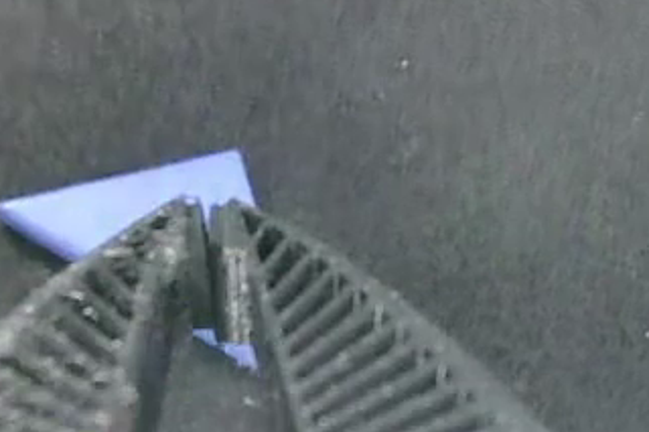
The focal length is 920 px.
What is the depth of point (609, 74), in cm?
22.0
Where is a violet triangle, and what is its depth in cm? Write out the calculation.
Pixel: (112, 205)
Opposite edges: (18, 235), (248, 182)
Apparent size = √((248 − 18)² + (235 − 182)²) = 236 px
True size ≈ 4.4 cm
Distance from the camera = focal length × true size ÷ apparent size = 920 × 4.4 ÷ 236 = 17.2 cm
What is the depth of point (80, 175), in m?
0.18
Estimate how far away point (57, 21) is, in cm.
19.5
